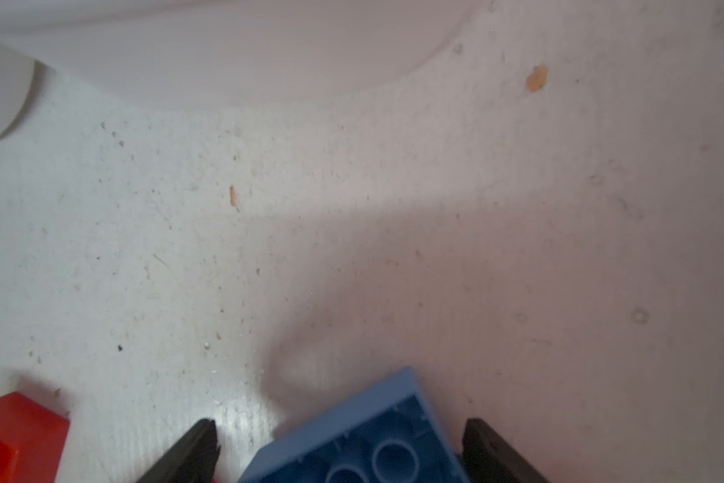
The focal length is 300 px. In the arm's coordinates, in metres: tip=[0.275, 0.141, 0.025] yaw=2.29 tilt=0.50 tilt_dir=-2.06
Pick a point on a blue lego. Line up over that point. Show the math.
Blue lego: at (366, 471)
Going straight down, the gripper lands at: (333, 435)
Offset right in the picture ≈ 0.010 m
Offset up in the picture ≈ -0.004 m
Picture right, in the arm's axes = (cos(yaw), sin(yaw)) = (cos(2.29), sin(2.29)) = (-0.659, 0.752)
Picture up, in the arm's axes = (-sin(yaw), cos(yaw)) = (-0.752, -0.659)
Move = offset right · picture right + offset up · picture up = 0.010 · (-0.659, 0.752) + (-0.004) · (-0.752, -0.659) = (-0.004, 0.010) m
Goal = tip + move = (0.275, 0.141) + (-0.004, 0.010) = (0.271, 0.151) m
Length of the move = √((-0.004)² + 0.010²) = 0.011 m
Lined up already (within 0.02 m)? 0.011 < 0.02, so yes
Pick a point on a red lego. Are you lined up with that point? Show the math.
Red lego: at (2, 449)
Going straight down, the gripper lands at: (333, 435)
Offset right in the picture ≈ -0.128 m
Offset up in the picture ≈ -0.016 m
Picture right, in the arm's axes = (cos(yaw), sin(yaw)) = (cos(2.29), sin(2.29)) = (-0.659, 0.752)
Picture up, in the arm's axes = (-sin(yaw), cos(yaw)) = (-0.752, -0.659)
Move = offset right · picture right + offset up · picture up = -0.128 · (-0.659, 0.752) + (-0.016) · (-0.752, -0.659) = (0.096, -0.086) m
Goal = tip + move = (0.275, 0.141) + (0.096, -0.086) = (0.371, 0.055) m
Length of the move = √(0.096² + (-0.086)²) = 0.129 m
Lined up (within 0.02 m)? 0.129 ≥ 0.02, so no
